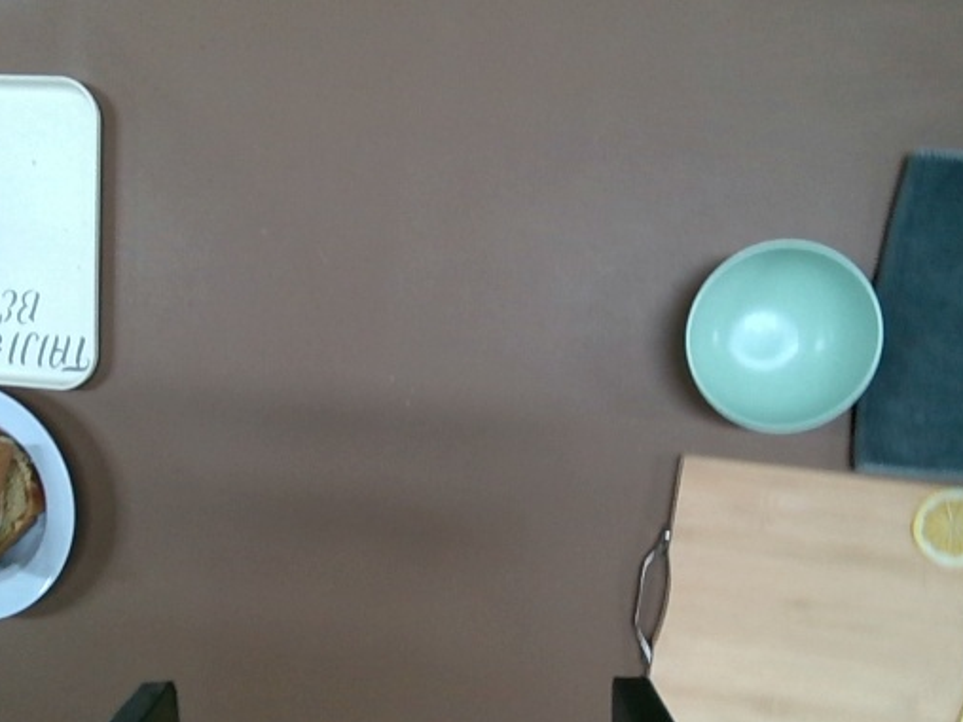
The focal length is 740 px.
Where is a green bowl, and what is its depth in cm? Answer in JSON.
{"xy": [785, 324], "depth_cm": 55.3}
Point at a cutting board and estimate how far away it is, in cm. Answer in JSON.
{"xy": [817, 647], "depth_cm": 57.7}
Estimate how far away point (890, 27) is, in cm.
53.0
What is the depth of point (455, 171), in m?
0.585
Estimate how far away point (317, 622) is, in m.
0.647
